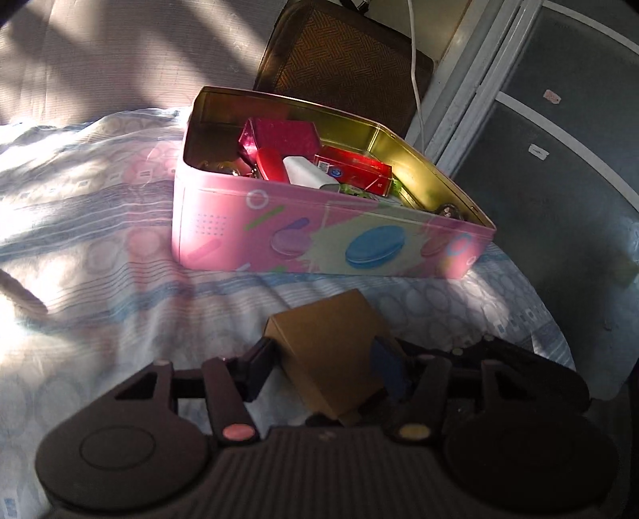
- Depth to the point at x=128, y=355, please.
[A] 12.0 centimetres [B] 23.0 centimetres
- A
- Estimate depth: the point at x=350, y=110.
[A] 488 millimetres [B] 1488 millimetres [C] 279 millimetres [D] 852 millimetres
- A
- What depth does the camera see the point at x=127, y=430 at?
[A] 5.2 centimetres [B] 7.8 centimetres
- A
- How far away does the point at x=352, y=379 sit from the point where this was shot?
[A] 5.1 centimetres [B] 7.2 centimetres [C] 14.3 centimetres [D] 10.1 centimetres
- C
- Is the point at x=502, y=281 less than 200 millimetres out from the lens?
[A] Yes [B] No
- B
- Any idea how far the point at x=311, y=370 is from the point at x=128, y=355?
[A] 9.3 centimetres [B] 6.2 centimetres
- A
